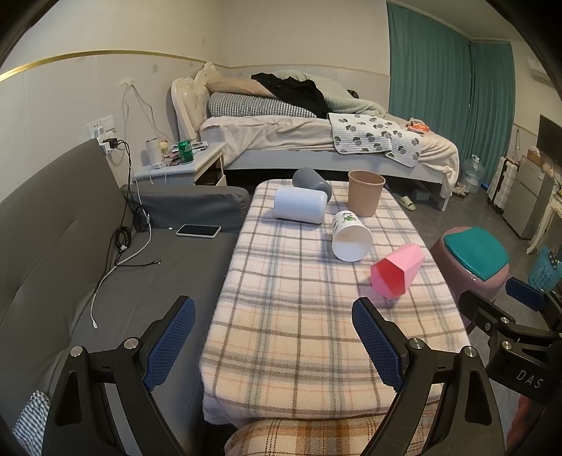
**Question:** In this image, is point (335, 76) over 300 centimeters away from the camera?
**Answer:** no

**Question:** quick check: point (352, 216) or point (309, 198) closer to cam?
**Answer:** point (352, 216)

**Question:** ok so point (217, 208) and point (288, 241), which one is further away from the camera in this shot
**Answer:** point (217, 208)

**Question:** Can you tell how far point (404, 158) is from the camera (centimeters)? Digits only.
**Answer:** 121.6

